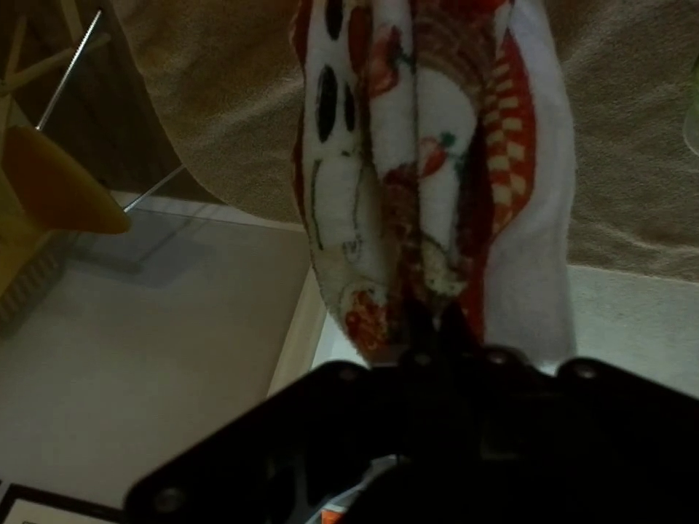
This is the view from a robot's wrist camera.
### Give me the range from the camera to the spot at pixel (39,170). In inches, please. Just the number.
62.2

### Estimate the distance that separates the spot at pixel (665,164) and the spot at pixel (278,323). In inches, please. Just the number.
60.3

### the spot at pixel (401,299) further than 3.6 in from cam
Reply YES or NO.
YES

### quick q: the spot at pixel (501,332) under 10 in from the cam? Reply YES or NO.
YES

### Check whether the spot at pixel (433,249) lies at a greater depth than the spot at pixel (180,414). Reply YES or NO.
NO

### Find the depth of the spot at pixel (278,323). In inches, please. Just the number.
77.7

